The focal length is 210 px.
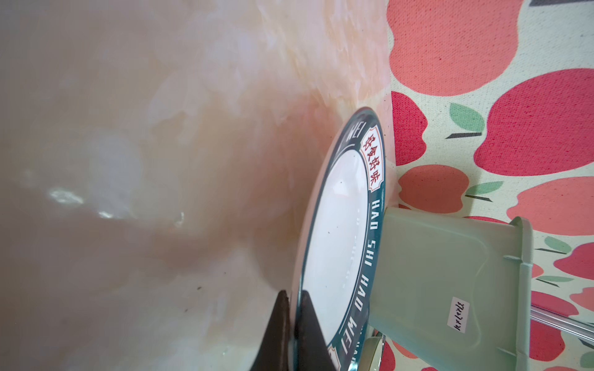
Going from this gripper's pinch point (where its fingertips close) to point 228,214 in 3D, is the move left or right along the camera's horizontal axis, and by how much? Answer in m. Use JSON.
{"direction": "left", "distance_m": 0.032}

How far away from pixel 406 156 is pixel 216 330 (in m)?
0.437

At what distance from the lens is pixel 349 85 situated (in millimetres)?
196

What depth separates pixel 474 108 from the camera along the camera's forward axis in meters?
0.301

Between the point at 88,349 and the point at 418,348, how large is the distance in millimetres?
378

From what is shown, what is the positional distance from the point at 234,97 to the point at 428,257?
1.234 feet

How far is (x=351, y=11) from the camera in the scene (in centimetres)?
17.7

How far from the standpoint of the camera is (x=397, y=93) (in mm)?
331

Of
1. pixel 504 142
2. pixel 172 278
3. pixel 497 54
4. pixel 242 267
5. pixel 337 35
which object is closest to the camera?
pixel 172 278

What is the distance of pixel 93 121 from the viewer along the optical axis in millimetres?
61

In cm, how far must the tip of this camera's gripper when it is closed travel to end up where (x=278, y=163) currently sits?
7.3

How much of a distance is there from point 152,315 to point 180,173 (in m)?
0.055

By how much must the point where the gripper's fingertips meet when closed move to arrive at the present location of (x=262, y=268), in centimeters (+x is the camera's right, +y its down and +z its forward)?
(-1.8, 0.2, 4.0)

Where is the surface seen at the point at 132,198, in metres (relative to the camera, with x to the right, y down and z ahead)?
(-0.056, 0.005, 0.072)

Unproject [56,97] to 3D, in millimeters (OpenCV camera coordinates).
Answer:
(-63, -21, 55)

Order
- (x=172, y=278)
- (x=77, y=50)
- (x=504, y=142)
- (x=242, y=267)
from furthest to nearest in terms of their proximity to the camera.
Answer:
1. (x=504, y=142)
2. (x=242, y=267)
3. (x=172, y=278)
4. (x=77, y=50)

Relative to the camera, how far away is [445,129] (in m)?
0.345

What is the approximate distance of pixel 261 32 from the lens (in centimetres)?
10.6

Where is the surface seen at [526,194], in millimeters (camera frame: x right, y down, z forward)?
(431, 23, 381)

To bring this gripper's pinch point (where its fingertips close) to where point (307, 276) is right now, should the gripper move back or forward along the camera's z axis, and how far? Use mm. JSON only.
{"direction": "forward", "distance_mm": 20}

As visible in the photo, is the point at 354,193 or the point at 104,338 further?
the point at 354,193

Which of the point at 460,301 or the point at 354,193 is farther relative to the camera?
the point at 460,301

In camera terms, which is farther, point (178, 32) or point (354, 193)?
point (354, 193)

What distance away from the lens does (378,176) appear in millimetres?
202

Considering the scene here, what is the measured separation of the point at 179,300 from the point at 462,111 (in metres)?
0.404

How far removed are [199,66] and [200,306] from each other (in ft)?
0.335

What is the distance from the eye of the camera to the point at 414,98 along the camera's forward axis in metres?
0.325
